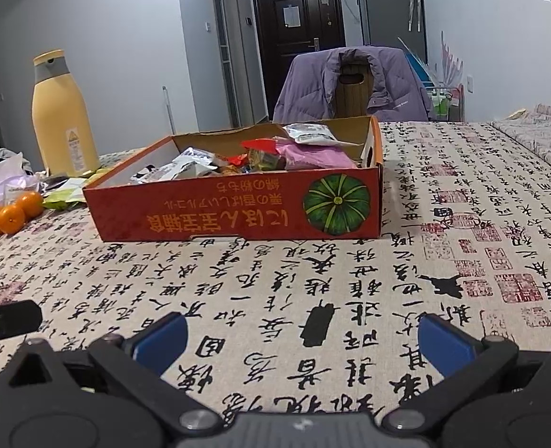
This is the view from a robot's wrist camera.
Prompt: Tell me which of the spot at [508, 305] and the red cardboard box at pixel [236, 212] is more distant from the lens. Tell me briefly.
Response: Probably the red cardboard box at pixel [236, 212].

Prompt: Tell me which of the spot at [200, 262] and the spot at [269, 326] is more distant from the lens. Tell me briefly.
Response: Probably the spot at [200, 262].

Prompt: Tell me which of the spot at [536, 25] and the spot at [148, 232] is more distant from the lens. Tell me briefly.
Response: Probably the spot at [536, 25].

